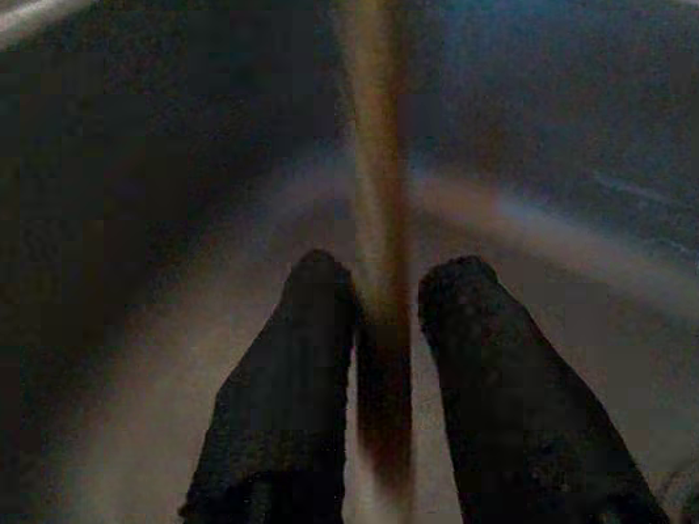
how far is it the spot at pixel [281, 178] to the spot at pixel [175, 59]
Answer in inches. 4.6 inches
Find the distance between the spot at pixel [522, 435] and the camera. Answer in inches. 2.5 inches
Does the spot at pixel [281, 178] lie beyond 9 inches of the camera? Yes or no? yes
